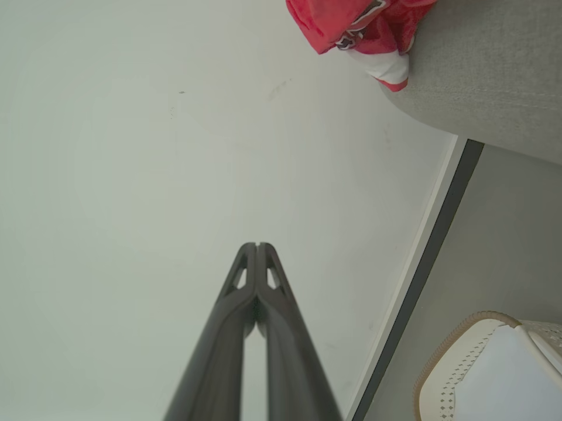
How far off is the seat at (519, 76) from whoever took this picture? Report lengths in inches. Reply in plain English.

7.3 inches from the camera.

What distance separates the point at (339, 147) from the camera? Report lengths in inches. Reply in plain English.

Looks like 22.2 inches.

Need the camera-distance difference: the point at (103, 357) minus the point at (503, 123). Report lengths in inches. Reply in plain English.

The point at (103, 357) is 18.0 inches farther back.

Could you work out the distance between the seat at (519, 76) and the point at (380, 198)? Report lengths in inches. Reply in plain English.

Just about 17.3 inches.

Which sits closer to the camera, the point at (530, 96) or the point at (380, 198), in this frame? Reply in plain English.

The point at (530, 96) sits closer.

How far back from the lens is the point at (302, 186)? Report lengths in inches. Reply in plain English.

Its depth is about 23.0 inches.

